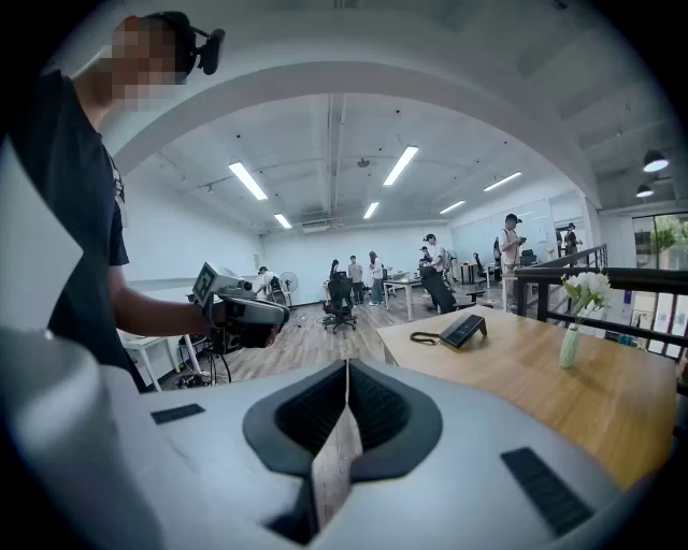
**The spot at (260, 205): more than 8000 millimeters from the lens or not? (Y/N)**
N

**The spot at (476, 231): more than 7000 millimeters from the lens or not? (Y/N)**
N

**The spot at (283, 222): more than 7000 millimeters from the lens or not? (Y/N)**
N

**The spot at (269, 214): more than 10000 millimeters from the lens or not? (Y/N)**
N

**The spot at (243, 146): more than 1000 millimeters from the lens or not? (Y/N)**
Y

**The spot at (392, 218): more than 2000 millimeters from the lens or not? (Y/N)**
Y

